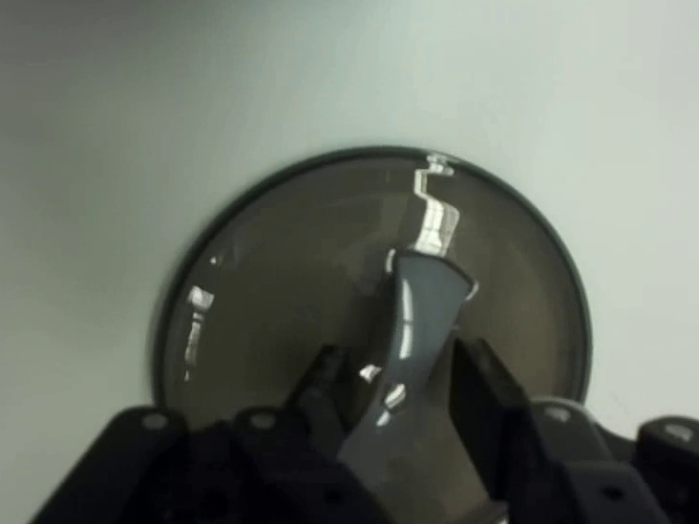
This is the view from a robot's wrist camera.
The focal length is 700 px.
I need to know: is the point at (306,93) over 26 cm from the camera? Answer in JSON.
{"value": false}
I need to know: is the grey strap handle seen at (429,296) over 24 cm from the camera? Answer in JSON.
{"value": false}
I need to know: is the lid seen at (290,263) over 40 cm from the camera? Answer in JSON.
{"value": false}
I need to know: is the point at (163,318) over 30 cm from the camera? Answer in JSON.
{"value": false}
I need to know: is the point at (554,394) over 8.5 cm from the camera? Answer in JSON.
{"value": true}
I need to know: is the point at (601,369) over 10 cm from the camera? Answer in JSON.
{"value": true}
